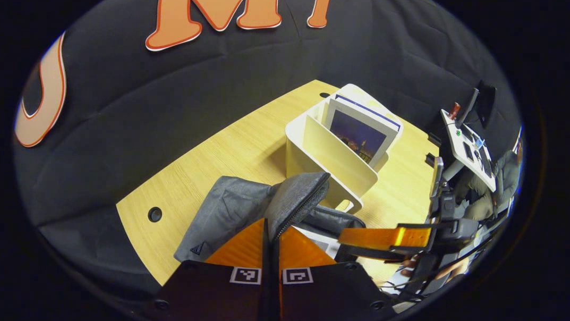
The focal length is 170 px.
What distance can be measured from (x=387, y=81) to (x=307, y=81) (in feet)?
2.018

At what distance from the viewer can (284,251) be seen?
9.2 cm

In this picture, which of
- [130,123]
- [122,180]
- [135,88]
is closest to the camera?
[135,88]

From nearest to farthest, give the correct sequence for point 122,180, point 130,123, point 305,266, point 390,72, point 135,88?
point 305,266
point 135,88
point 130,123
point 122,180
point 390,72

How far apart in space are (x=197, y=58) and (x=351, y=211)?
0.532 metres

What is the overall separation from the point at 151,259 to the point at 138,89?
0.513 meters

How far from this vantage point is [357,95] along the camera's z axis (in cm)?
46.4

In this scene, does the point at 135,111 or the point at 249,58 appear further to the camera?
the point at 249,58

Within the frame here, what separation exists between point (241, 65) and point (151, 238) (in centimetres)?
64.8

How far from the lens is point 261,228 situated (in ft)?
0.402

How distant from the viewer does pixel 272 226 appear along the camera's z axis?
0.401 ft

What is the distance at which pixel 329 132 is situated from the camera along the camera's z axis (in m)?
0.388

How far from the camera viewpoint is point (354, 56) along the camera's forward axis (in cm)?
78.7

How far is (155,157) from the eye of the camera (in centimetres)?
41.3

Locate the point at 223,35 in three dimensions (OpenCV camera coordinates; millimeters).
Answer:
(-138, -345, 287)

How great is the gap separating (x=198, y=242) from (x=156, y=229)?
16.1 centimetres

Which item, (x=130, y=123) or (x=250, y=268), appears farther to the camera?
(x=130, y=123)

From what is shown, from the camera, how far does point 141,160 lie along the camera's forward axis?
1.209 feet

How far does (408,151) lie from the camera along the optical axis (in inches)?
22.72

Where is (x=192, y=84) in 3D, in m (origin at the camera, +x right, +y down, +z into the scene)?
(-0.229, -0.217, 0.343)

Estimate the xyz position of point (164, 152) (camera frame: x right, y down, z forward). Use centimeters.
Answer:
(-37.1, -2.6, 43.0)

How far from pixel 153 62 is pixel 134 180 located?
0.420 meters

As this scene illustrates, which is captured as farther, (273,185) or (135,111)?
(273,185)
